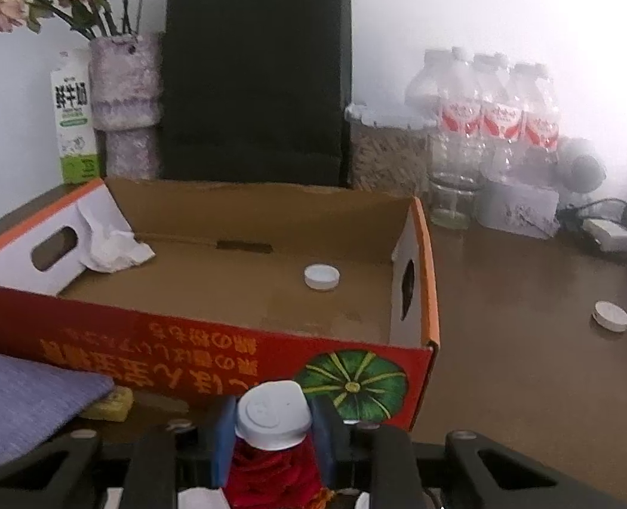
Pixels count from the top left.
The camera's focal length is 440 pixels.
Which one is closer up, point (339, 306) or the capped bottle @ (273, 416)?
That would be the capped bottle @ (273, 416).
What is the distance between the camera and point (525, 306)? Measure in m.
I'd estimate 0.382 metres.
By how much does the camera's distance to point (579, 465) exceed its distance to point (252, 420)? Measure in m.
Around 0.082 metres deeper.
Please tell me whether point (42, 30) or point (604, 318) is farther from the camera.
Point (42, 30), it's more distant.
Tell me how far into the scene point (394, 66) sits, measured from the camera. Measure in m.
Close to 0.619 metres.
